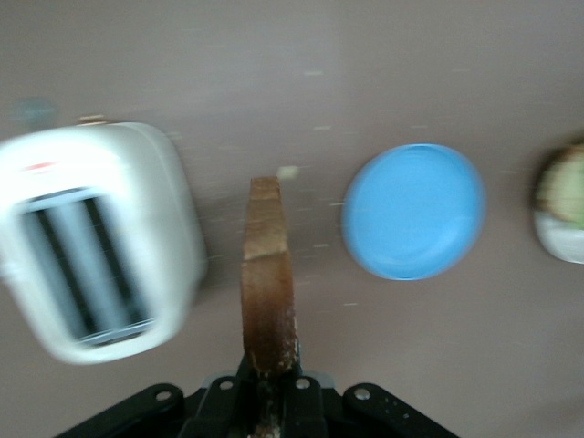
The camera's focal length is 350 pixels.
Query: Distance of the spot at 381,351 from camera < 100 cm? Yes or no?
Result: Yes.
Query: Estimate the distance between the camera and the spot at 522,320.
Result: 60.4 cm.
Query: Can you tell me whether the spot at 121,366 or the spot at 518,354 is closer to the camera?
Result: The spot at 121,366.
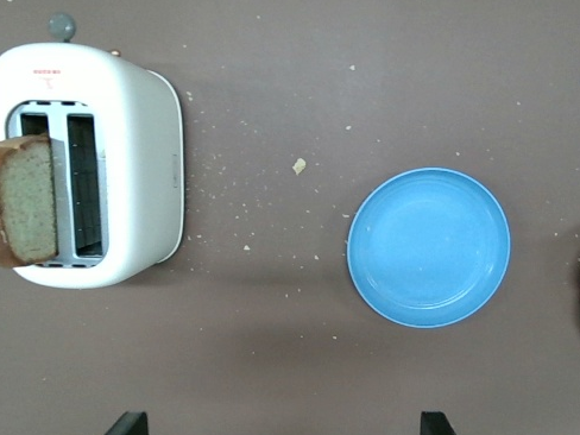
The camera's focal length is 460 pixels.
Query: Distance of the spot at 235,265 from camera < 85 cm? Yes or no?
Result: Yes.
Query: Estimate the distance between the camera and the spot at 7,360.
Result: 62.5 cm.
